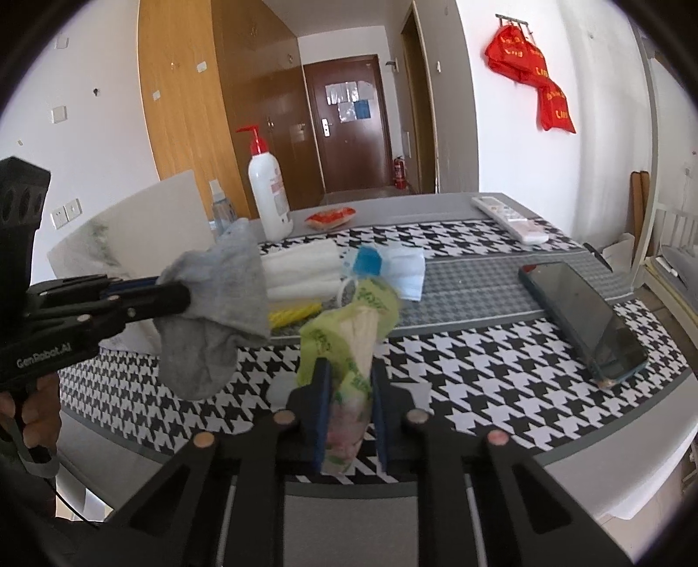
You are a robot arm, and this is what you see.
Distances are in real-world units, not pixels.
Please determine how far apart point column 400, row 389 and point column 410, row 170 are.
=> I get 336.6 centimeters.
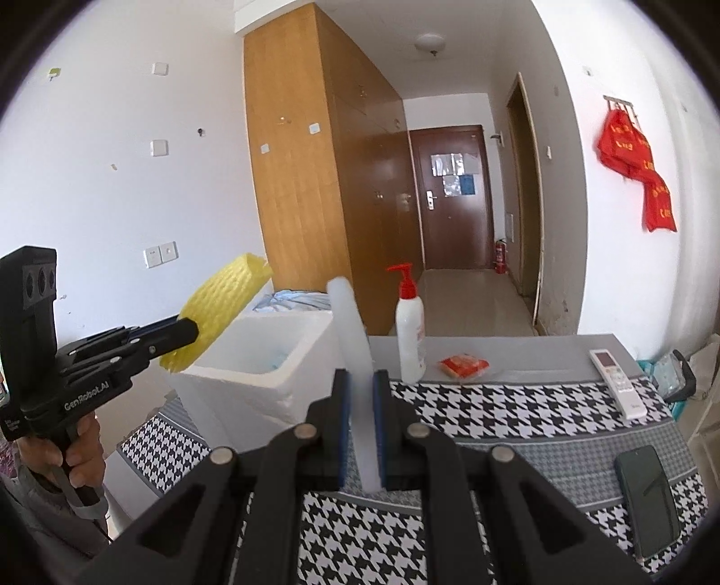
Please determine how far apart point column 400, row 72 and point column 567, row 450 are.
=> I get 334.5 centimeters.
